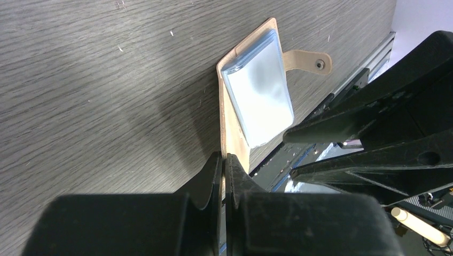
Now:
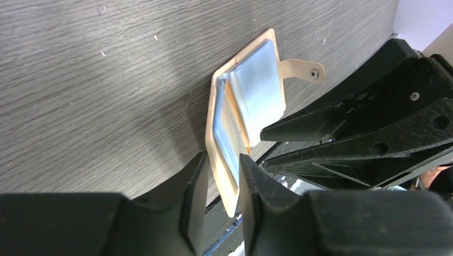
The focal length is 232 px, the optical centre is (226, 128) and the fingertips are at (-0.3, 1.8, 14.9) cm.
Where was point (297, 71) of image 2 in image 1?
[300, 62]
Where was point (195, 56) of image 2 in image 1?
[208, 52]
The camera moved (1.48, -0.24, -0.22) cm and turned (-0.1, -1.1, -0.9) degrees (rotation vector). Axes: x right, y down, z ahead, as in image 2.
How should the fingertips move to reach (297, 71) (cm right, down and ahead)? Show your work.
Same point in image 1: (300, 62)
Lens distortion: small
Without the rotation = (300, 62) rotated by (0.1, 1.1, 0.9) degrees = (306, 62)
Disparity in x = 306 - 297 = 9 px, too small to triangulate
Depth ≈ 23.7 cm
Right of the camera = (x - centre x) * depth / focal length = (297 - 226) * 23.7 / 232 = 7.3 cm
Down from the camera = (y - centre y) * depth / focal length = (71 - 128) * 23.7 / 232 = -5.8 cm
Offset = (right, down, depth) - fingertips = (7.3, -5.8, 23.7) - (-0.3, 1.8, 14.9) = (7.6, -7.6, 8.8) cm
Between the fingers? no
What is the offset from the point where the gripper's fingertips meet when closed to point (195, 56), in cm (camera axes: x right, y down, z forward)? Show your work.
Same point in image 1: (208, 52)
Lens distortion: small
Without the rotation = (208, 52) rotated by (0.1, 1.1, 0.9) degrees = (214, 51)
Disparity in x = 214 - 195 = 19 px
Pixels from centre = 214 - 226 = -12 px
Depth = (focal length * move right - pixels from centre * move ahead) / disparity = (232 * 1.48 - (-12) * (-0.22)) / 19 = (343.36 - 2.64) / 19 = 340.72 / 19 = 17.9 cm
Right of the camera = (x - centre x) * depth / focal length = (195 - 226) * 17.9 / 232 = -2.4 cm
Down from the camera = (y - centre y) * depth / focal length = (56 - 128) * 17.9 / 232 = -5.6 cm
Offset = (right, down, depth) - fingertips = (-2.4, -5.6, 17.9) - (-0.3, 1.8, 14.9) = (-2.1, -7.4, 3.0) cm
Between the fingers? no
